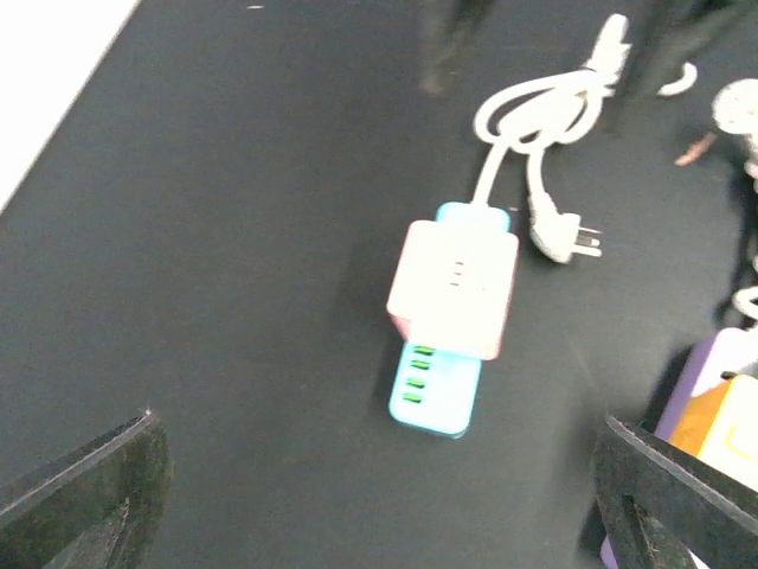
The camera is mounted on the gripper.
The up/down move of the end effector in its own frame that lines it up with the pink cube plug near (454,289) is 3.7cm down.
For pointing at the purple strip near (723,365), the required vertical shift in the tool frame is down.
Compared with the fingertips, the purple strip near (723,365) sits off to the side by 19.7cm right.
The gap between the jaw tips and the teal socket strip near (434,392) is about 20.0cm.
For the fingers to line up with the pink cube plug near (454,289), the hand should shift 3.7cm right.
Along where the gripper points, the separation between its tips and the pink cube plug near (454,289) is 15.3cm.
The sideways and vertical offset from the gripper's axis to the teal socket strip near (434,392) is 3.0cm right and 11.3cm down.
